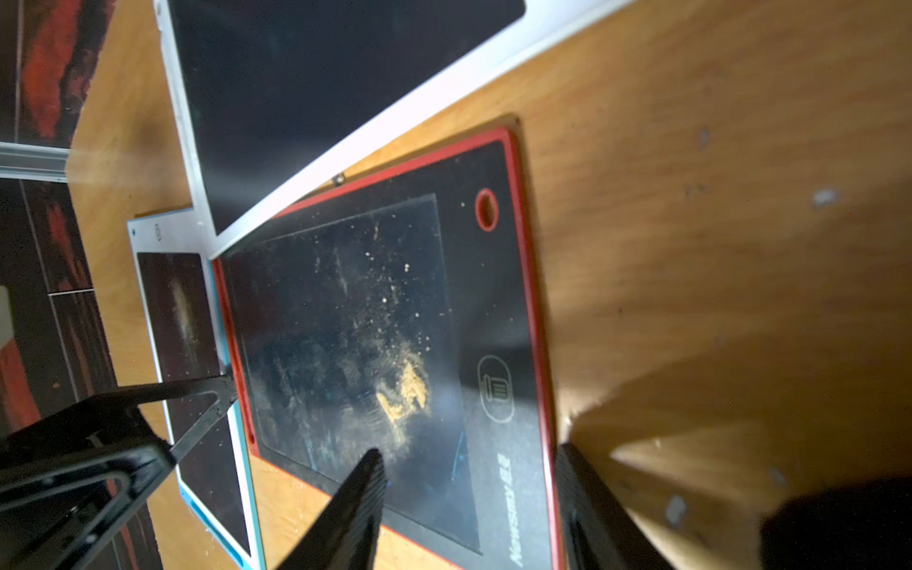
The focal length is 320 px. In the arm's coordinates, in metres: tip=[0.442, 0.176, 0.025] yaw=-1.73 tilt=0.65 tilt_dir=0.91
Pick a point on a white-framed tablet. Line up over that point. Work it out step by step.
White-framed tablet: at (188, 339)
Where the gripper would land: (483, 438)
Offset right in the picture ~ -0.268 m
Offset up in the picture ~ -0.018 m (measured parallel to the ground, though from here the point appears above the landing spot)
Picture right, in the arm's axes = (cos(yaw), sin(yaw)) = (cos(-1.73), sin(-1.73)) = (-0.159, -0.987)
Picture up, in the arm's axes = (-sin(yaw), cos(yaw)) = (0.987, -0.159)
Move = offset right * picture right + offset up * picture up = -0.268 * (-0.159, -0.987) + (-0.018) * (0.987, -0.159) = (0.025, 0.267) m
New position = tip + move = (0.442, 0.176) + (0.025, 0.267) = (0.467, 0.443) m
Length of the move = sqrt(0.025**2 + 0.267**2) = 0.268 m
Lined up to begin with (within 0.02 m)? 0.268 >= 0.02, so no
